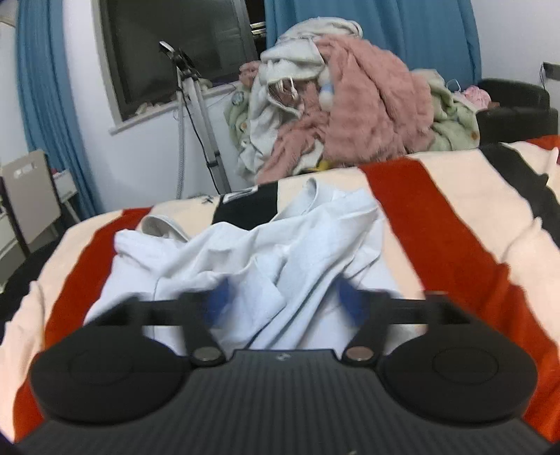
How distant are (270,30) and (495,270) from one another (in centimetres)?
136.1

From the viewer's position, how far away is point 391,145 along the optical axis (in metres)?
0.790

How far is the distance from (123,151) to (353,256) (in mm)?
1588

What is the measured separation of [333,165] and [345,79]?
0.288m

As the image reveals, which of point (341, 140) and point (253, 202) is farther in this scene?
point (341, 140)

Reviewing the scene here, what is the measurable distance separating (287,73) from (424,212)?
777 millimetres

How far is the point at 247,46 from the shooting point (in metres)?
1.248

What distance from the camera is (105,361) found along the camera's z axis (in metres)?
0.045

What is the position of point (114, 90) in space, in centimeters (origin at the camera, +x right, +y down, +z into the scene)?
(-103.4, -77.5, 119.5)

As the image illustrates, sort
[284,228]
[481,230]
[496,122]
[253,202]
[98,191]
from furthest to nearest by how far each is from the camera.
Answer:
[98,191], [496,122], [253,202], [481,230], [284,228]

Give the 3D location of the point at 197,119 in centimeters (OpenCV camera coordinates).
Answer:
(-37.8, -42.8, 103.4)

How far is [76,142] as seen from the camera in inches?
46.73

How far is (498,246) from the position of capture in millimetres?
188

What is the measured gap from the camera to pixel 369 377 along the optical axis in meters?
0.049

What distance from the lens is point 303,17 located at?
104.5cm

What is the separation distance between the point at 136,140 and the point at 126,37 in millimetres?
702

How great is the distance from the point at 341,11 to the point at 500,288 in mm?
1483

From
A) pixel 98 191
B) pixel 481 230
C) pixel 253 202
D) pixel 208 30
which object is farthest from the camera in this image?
pixel 98 191

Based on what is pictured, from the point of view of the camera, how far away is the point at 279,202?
1.045 feet

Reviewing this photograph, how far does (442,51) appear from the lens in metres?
1.160

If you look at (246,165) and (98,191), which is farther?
(98,191)

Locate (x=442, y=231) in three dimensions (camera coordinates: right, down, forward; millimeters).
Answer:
(156, 13, 222)
